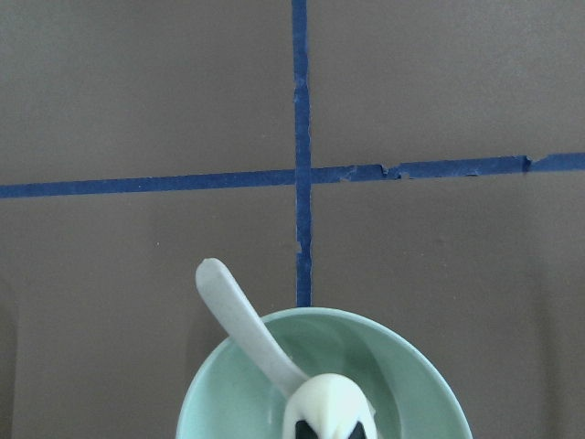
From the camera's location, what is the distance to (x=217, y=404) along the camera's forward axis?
220 mm

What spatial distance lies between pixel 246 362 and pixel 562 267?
0.577 ft

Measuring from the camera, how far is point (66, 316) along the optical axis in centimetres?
28.7

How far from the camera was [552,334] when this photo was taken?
0.223 m

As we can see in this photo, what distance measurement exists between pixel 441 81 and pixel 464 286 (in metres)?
0.121

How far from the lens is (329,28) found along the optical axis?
27.1 cm

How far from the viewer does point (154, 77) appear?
294 millimetres

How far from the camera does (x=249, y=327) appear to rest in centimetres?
20.5

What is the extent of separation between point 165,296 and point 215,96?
0.446 ft

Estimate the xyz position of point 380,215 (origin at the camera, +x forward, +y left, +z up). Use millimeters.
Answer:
(250, -52, 2)

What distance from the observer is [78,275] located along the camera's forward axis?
289 mm

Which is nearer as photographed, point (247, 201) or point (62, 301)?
point (247, 201)

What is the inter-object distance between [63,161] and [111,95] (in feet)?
0.192

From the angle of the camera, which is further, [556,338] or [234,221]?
[234,221]

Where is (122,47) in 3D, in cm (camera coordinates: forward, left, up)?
(30.2, 12.2, 12.3)

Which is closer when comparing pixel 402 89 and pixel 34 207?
pixel 402 89

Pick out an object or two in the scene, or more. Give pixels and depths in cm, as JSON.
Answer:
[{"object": "bowl", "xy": [208, 402], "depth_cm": 21.6}, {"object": "spoon", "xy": [239, 318], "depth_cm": 20.9}, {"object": "bun", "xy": [328, 408], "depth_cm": 17.2}]

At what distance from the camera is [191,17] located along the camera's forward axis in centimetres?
29.3
